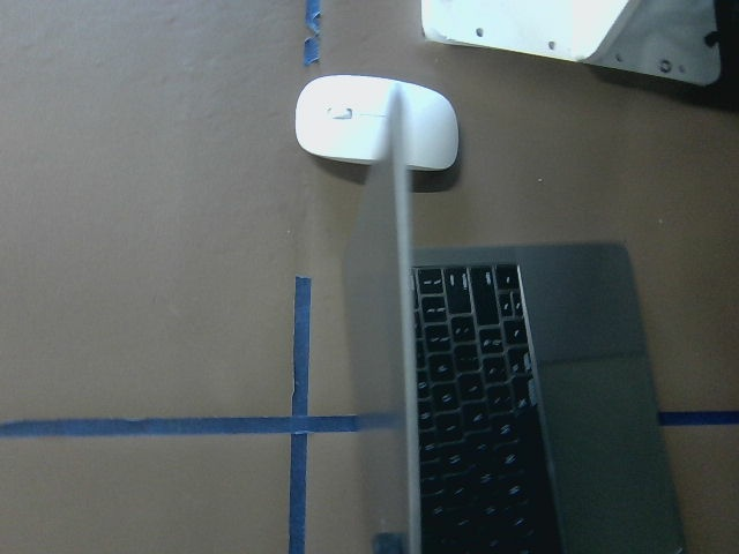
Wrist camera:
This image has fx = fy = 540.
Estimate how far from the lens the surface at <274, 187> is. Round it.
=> roughly 14in
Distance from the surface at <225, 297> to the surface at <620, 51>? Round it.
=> roughly 14in
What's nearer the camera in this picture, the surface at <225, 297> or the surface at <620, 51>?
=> the surface at <225, 297>
